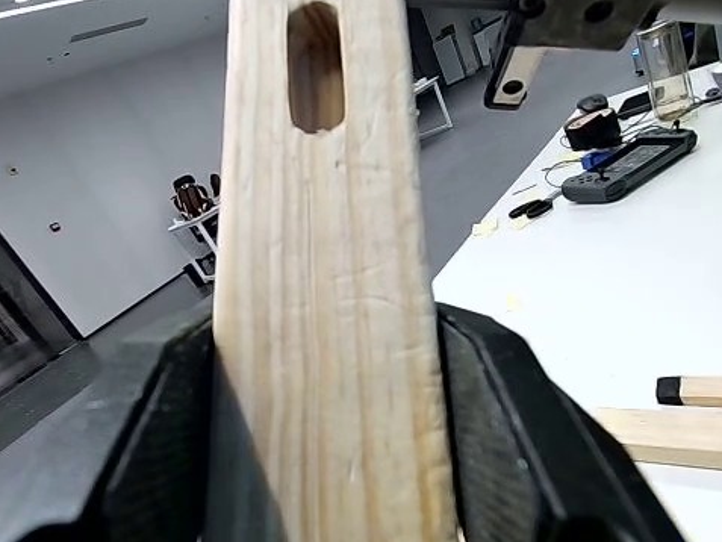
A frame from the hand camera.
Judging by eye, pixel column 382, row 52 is 94 mm from the camera.
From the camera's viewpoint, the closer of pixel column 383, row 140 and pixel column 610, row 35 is pixel column 383, row 140.
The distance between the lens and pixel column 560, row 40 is 119 mm.
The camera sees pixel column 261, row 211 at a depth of 86 mm.
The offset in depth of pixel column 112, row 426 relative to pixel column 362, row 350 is -20 mm.
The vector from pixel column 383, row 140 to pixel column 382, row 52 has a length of 19 mm.
